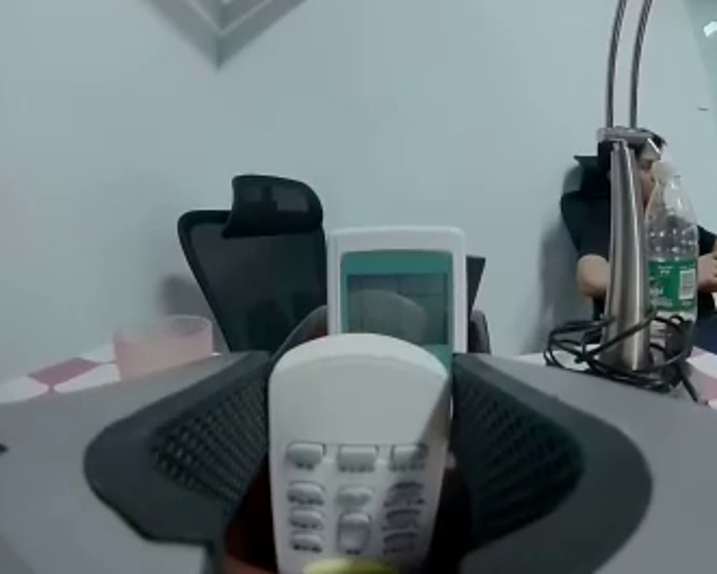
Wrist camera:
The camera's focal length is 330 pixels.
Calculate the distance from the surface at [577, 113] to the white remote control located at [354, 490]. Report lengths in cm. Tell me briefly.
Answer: ~148.2 centimeters
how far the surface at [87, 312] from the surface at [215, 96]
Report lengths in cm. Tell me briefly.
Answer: I'd say 94.0 centimeters.
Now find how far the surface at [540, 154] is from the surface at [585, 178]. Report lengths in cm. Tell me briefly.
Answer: Just about 20.0 centimeters.
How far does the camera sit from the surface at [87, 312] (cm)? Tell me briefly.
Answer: Around 64.0 centimeters.
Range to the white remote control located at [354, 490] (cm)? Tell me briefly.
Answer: Looks like 7.8 centimeters.
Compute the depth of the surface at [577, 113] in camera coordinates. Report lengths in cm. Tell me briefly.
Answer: Roughly 103.8 centimeters.
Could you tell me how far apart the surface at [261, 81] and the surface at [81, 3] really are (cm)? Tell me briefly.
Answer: Around 73.1 centimeters, point to point.
